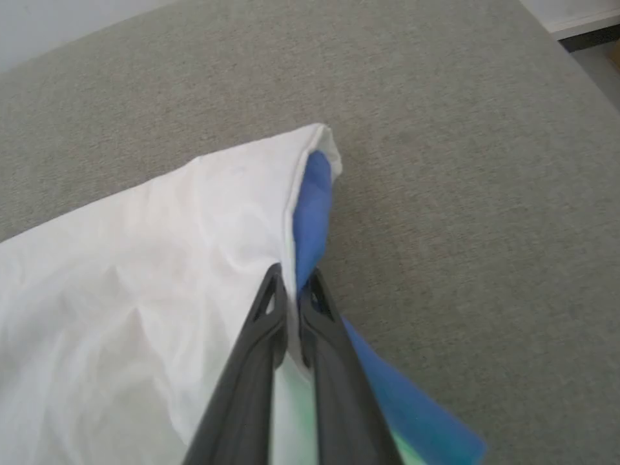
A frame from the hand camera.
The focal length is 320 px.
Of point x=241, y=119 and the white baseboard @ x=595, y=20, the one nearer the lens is point x=241, y=119.
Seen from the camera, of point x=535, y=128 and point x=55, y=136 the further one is point x=55, y=136.
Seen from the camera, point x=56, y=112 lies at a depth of 230 mm.
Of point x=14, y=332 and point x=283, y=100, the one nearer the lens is point x=14, y=332.
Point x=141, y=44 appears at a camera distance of 253 mm.
